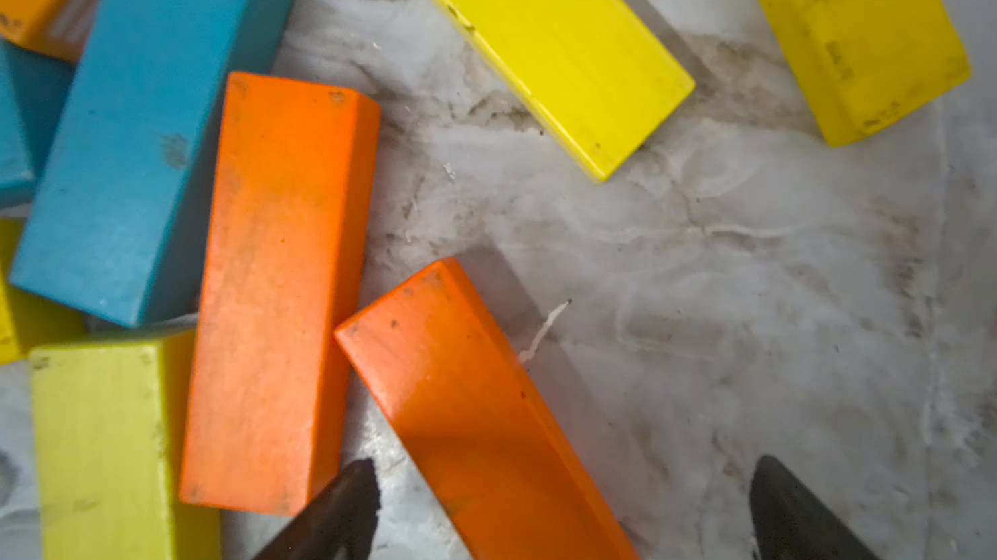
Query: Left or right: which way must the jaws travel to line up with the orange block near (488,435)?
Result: I'd say left.
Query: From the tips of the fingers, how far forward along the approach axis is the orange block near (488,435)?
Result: The orange block near (488,435): 0.006 m.
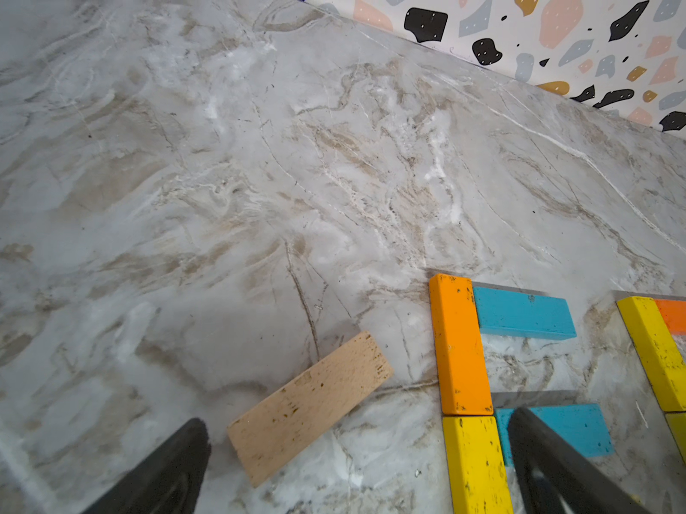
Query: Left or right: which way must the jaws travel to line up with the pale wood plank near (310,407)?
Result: I'd say left.
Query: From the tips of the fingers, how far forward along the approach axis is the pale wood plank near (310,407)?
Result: The pale wood plank near (310,407): 0.042 m.
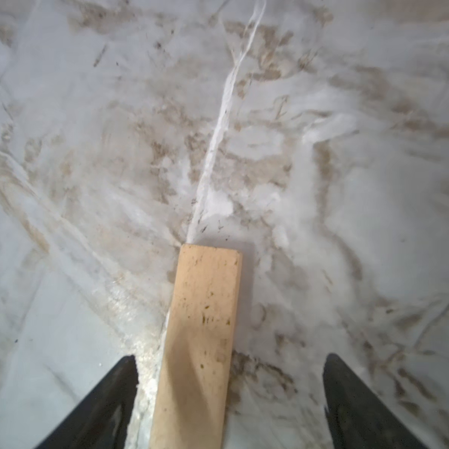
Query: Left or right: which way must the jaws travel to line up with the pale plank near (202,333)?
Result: I'd say left.
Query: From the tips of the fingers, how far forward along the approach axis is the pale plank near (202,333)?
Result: The pale plank near (202,333): 0.019 m.
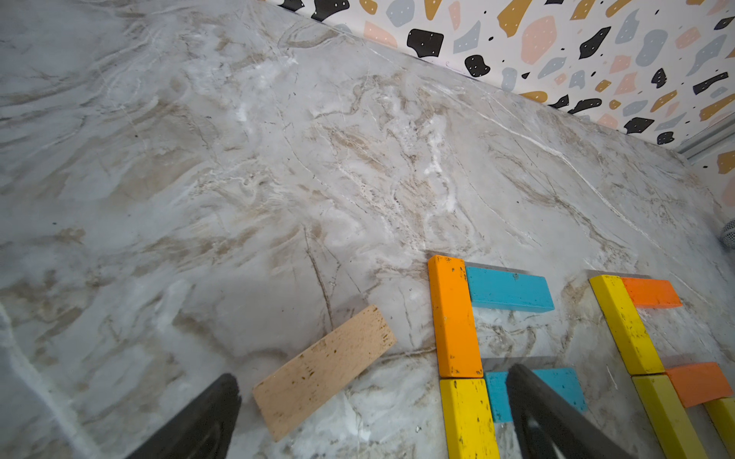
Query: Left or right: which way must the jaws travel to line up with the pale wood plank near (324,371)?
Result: I'd say left.
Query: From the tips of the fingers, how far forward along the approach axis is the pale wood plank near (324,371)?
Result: The pale wood plank near (324,371): 0.043 m.
